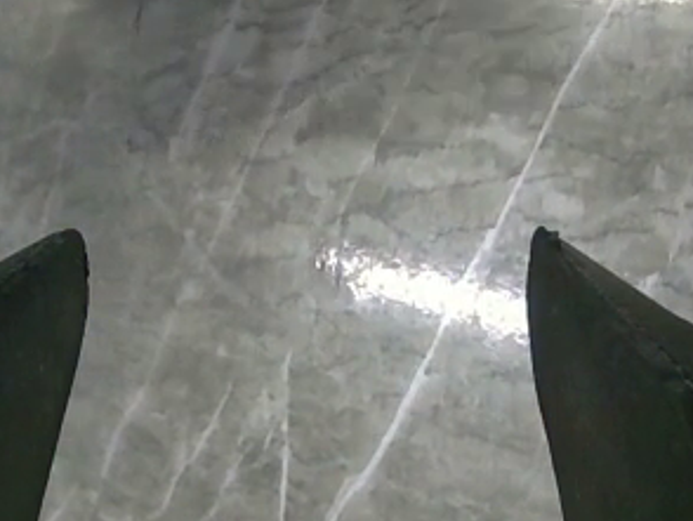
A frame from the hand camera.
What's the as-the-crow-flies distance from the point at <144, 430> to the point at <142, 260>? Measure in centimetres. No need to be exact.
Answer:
They're about 6 centimetres apart.
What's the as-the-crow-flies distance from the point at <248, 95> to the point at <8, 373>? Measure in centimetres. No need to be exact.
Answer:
They're about 17 centimetres apart.
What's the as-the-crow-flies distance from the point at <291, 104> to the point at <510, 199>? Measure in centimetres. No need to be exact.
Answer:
They're about 7 centimetres apart.
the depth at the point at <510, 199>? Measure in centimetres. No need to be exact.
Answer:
Depth: 23 centimetres.
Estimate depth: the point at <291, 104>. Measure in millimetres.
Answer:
Roughly 261 millimetres from the viewpoint.
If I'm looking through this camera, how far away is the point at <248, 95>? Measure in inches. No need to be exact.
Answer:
It's roughly 11 inches from the lens.
